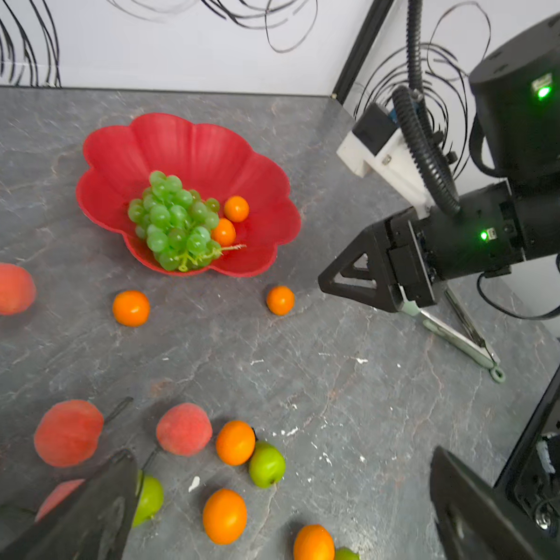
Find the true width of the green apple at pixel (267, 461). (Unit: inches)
1.2 in.
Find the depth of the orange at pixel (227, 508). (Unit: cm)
23.4 cm.
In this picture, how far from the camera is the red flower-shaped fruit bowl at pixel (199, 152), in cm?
44.4 cm.
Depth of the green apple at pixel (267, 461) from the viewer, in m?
0.261 m.
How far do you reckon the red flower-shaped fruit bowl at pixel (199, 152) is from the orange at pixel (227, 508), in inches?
15.7 in.
